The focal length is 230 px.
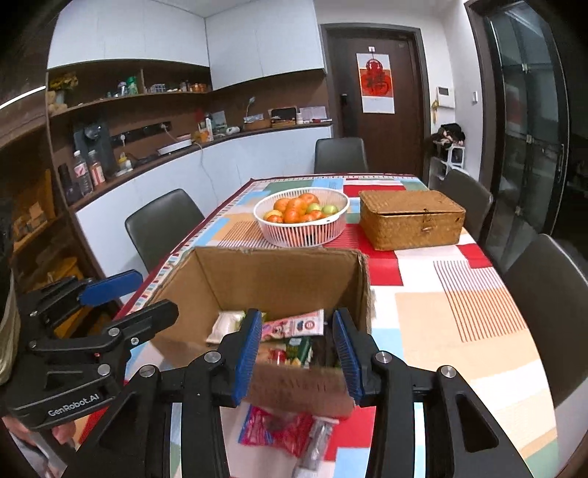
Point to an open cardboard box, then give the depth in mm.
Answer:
(283, 276), 288 mm

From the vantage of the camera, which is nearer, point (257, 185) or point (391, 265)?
point (391, 265)

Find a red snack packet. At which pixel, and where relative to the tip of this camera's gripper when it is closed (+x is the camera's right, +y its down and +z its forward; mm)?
[276,428], offset (-25, 159, 67)

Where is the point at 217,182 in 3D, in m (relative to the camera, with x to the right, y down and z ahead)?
(-0.626, -0.552, 1.628)

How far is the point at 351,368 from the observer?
0.078 meters

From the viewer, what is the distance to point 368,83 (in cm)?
168.1

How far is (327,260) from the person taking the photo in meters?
0.259

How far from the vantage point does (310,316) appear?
307 mm

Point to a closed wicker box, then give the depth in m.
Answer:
[411,219], 0.445 m

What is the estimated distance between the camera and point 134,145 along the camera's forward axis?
3.874 feet

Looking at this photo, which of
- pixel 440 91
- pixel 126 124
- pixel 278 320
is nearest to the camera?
pixel 278 320

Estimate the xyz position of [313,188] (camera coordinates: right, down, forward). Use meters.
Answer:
(0.050, -0.205, 0.695)

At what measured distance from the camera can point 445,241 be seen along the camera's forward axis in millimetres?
472

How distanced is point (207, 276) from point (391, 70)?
96.04 inches

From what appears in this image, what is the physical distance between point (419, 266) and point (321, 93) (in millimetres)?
1951

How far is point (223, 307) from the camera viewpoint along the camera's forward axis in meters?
0.358

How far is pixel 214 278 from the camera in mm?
322

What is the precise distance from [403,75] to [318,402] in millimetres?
2548

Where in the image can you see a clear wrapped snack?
(315,446)

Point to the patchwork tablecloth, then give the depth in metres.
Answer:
(440,305), 0.337 metres

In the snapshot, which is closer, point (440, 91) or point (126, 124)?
point (126, 124)

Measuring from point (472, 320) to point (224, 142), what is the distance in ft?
6.436
